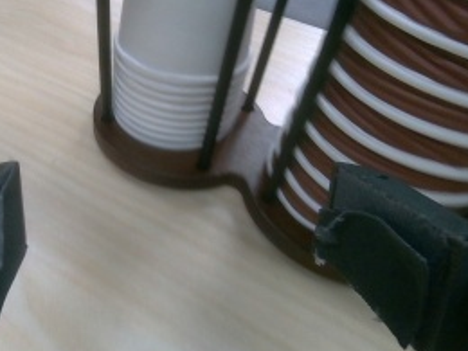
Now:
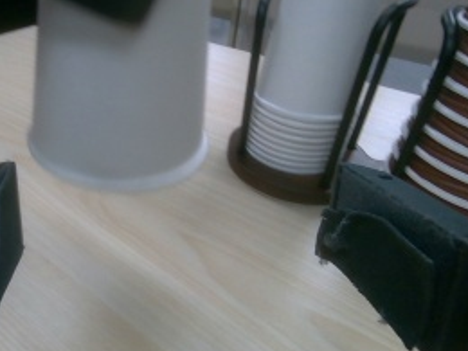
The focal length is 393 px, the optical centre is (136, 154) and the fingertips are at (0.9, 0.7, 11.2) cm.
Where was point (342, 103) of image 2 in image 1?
[218, 60]
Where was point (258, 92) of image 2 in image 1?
[117, 42]
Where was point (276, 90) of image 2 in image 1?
[139, 43]
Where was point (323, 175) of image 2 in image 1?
[201, 151]
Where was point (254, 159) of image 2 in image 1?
[122, 129]
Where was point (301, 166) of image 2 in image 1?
[175, 140]
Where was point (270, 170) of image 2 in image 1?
[140, 144]
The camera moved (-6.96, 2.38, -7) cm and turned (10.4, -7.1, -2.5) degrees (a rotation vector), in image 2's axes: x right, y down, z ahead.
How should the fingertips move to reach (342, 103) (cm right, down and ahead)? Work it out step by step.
Same point in image 1: (218, 60)
Lens distortion: small
Without the rotation = (218, 60) rotated by (-10.4, 7.1, 2.5) degrees = (270, 136)
Disparity in x = 270 - 342 = -72 px
Pixels from centre = 270 - 136 = 134 px
Depth = (focal length * move right - pixels from centre * move ahead) / disparity = (393 * (-6.96) - 134 * (-7)) / (-72) = (-2735.28 - (-938)) / (-72) = -1797.28 / (-72) = 25.0 cm
Right of the camera ~ 13.3 cm
Down from the camera ~ -3.3 cm
Offset = (right, down, depth) - fingertips = (13.3, -3.3, 25.0) - (0.9, 0.7, 11.2) = (12.4, -4.0, 13.8) cm
If I closed now, would that point be between the fingertips? no
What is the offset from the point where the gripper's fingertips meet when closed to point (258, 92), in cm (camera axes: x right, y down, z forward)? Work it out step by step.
Same point in image 1: (117, 42)
Lens distortion: small
Without the rotation = (117, 42) rotated by (-10.4, 7.1, 2.5) degrees = (169, 116)
Disparity in x = 169 - 258 = -89 px
Pixels from centre = 169 - 136 = 33 px
Depth = (focal length * move right - pixels from centre * move ahead) / disparity = (393 * (-6.96) - 33 * (-7)) / (-89) = (-2735.28 - (-231)) / (-89) = -2504.28 / (-89) = 28.1 cm
Right of the camera = (x - centre x) * depth / focal length = (258 - 136) * 28.1 / 393 = 8.7 cm
Down from the camera = (y - centre y) * depth / focal length = (92 - 154) * 28.1 / 393 = -4.4 cm
Offset = (right, down, depth) - fingertips = (8.7, -4.4, 28.1) - (0.9, 0.7, 11.2) = (7.8, -5.1, 16.9) cm
If I closed now, would that point be between the fingertips? no
